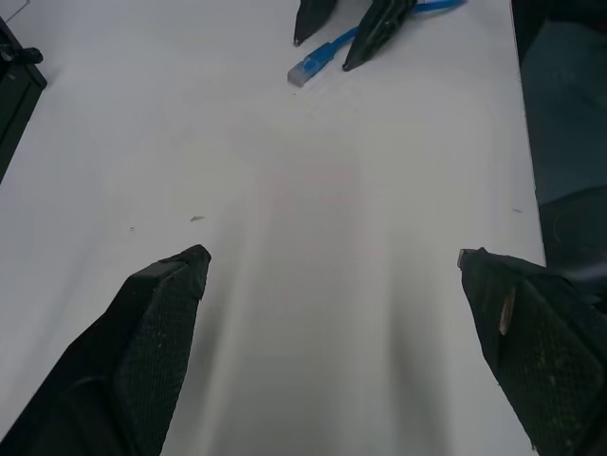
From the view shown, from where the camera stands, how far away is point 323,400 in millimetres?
143

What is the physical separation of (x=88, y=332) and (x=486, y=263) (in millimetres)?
83

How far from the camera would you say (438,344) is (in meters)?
0.152

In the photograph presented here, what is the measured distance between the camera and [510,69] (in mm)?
237

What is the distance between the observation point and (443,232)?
0.583 feet

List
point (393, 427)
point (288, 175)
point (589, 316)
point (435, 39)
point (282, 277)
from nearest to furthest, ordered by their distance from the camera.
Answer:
1. point (589, 316)
2. point (393, 427)
3. point (282, 277)
4. point (288, 175)
5. point (435, 39)

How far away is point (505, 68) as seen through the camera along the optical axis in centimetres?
23.7

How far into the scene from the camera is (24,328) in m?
0.165

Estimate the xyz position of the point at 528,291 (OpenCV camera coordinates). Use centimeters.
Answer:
(4.3, 1.2, 7.0)

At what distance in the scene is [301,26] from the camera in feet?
0.842

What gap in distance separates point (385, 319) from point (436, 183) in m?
0.078

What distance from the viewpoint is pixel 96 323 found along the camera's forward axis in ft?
0.215

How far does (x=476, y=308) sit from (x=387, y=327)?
6.9 cm

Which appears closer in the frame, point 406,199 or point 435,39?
point 406,199

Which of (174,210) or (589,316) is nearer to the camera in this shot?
(589,316)

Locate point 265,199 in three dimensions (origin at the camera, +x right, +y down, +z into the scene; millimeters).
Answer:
(-20, -16, 192)

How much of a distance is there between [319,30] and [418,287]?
198mm

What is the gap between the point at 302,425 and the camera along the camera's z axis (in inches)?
5.44

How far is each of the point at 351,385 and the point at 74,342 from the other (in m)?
0.110

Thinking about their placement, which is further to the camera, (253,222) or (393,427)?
(253,222)

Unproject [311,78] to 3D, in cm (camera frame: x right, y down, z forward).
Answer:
(0.5, -9.7, 23.9)

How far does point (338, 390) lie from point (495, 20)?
0.271 metres

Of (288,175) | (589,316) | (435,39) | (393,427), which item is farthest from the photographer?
(435,39)
